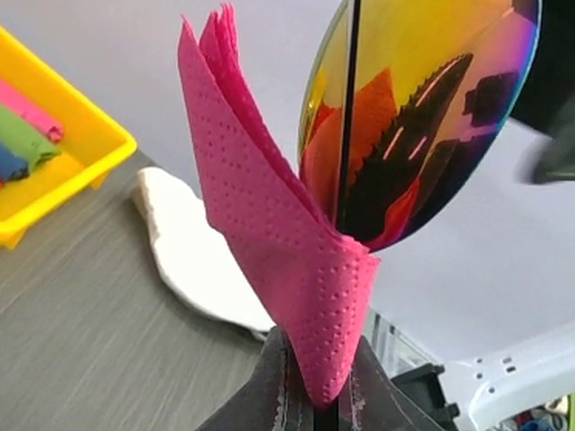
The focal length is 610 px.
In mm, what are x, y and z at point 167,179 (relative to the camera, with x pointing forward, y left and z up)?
(693, 132, 38)

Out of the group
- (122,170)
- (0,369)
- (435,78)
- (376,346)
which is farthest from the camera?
(376,346)

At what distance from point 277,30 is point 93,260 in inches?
13.94

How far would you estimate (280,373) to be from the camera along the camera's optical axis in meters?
0.111

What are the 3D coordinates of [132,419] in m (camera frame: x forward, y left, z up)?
(0.508, 0.130, -0.172)

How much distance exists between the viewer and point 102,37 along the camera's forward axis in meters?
0.807

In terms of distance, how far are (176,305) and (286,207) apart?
557 mm

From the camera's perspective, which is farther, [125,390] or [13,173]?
[13,173]

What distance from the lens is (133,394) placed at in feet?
1.730

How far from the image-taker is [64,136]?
0.696 meters

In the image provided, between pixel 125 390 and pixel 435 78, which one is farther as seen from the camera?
pixel 125 390

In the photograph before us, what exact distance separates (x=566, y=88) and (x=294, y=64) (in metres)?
0.522

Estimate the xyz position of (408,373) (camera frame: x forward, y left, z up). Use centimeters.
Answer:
(57.2, -11.8, -15.3)

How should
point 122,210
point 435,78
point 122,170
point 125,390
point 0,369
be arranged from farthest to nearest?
point 122,170 → point 122,210 → point 125,390 → point 0,369 → point 435,78

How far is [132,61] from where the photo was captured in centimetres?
81.2

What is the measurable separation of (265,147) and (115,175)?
2.159 feet

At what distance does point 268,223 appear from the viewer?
109 millimetres

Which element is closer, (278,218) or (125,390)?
(278,218)

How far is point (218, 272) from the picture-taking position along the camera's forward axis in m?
0.682

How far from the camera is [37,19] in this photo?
816 mm

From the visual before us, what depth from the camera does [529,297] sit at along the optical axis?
84.4 cm

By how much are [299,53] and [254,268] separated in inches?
26.90

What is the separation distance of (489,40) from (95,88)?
79.7cm
